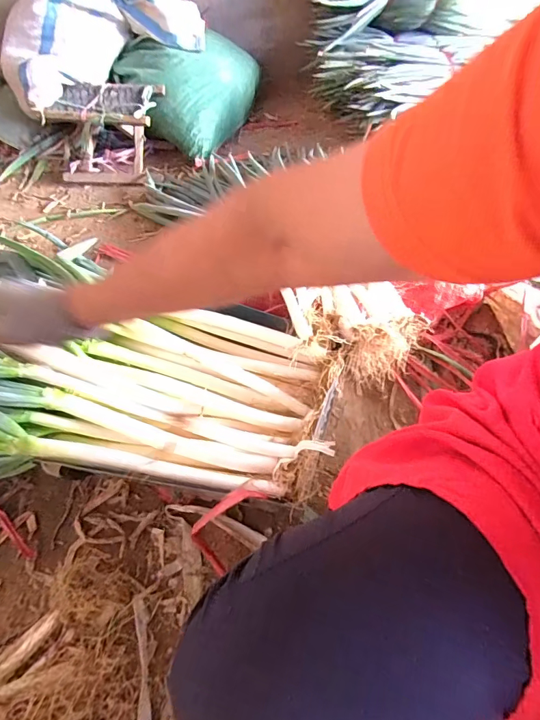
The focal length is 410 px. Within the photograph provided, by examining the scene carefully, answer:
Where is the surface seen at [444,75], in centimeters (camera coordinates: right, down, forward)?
(50.6, -82.6, 113.2)

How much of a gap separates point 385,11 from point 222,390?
4.643 feet

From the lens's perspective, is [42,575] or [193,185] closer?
[42,575]

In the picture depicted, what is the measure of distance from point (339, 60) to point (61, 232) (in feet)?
3.543

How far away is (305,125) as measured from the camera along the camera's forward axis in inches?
59.48

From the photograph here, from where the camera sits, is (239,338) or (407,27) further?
(407,27)

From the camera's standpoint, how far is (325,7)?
129.4cm

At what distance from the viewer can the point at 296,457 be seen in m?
0.539

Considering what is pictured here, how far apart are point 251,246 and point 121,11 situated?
4.951 ft

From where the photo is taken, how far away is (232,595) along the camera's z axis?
0.235 m

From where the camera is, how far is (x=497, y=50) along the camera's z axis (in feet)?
0.499

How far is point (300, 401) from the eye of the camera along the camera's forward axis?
2.154 ft

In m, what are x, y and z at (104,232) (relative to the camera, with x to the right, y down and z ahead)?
(-0.458, -0.355, 1.099)

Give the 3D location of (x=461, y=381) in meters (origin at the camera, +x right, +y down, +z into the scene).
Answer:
(0.347, 0.036, 0.752)

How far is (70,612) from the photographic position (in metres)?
0.546

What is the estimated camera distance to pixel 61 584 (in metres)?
0.589

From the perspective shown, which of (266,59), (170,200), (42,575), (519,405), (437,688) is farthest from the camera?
(266,59)

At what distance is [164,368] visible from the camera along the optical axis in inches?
26.53

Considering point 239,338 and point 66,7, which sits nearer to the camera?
point 239,338

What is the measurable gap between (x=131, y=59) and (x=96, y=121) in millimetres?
353

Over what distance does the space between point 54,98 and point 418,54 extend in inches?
43.29

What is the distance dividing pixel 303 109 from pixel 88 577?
5.491 ft

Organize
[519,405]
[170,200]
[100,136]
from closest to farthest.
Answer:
[519,405] → [170,200] → [100,136]
